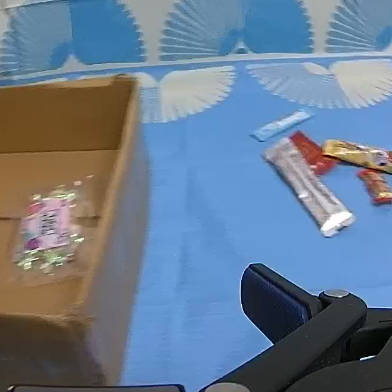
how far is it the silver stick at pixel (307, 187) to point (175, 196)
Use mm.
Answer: Around 161 millimetres, point to point.
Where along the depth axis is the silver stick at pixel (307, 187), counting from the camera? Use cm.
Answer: 51.9 centimetres or so.
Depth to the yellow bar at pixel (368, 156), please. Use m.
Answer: Somewhere near 0.540 metres.
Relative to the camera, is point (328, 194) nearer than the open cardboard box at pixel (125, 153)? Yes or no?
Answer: No.
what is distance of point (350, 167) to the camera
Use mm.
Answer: Close to 549 millimetres.
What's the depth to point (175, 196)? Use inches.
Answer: I'd estimate 21.2 inches.
